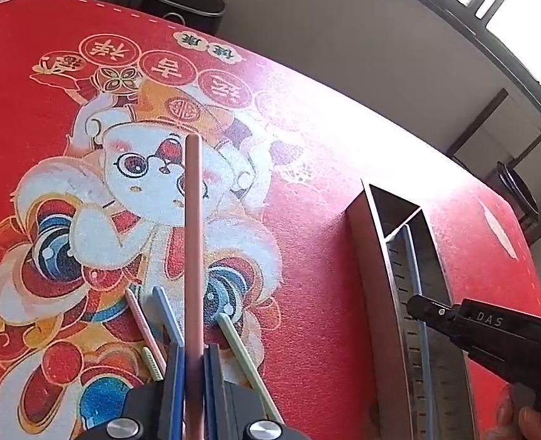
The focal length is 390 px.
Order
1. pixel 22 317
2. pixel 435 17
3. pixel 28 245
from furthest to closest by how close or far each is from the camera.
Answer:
pixel 435 17 > pixel 28 245 > pixel 22 317

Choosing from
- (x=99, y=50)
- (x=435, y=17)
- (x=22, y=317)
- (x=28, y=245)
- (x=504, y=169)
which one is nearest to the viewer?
(x=22, y=317)

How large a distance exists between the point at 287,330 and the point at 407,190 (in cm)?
32.0

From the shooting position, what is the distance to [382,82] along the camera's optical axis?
1332mm

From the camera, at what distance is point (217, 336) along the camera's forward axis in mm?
251

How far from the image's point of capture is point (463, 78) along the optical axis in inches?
50.71

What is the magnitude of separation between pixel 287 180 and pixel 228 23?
3.260 feet

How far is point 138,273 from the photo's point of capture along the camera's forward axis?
0.250 meters

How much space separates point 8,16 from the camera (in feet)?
1.184

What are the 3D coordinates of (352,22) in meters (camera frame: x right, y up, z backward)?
(0.300, 0.654, -1.165)

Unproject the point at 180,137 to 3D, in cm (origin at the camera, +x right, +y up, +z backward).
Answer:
(-8.3, 7.9, -35.5)

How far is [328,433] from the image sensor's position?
9.71 inches

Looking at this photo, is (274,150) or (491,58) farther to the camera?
(491,58)

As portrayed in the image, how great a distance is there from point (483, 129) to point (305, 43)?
83.9cm

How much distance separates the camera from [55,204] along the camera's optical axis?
248 millimetres

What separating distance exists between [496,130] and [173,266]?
164.3 cm

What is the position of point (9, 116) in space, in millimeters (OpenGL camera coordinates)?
(-220, 97, -273)

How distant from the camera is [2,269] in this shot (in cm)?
20.1

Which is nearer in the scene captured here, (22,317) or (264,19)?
(22,317)

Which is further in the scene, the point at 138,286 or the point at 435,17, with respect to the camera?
the point at 435,17

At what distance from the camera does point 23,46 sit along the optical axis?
33.7 centimetres

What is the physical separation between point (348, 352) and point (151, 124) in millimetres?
267

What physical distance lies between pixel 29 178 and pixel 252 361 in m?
0.213
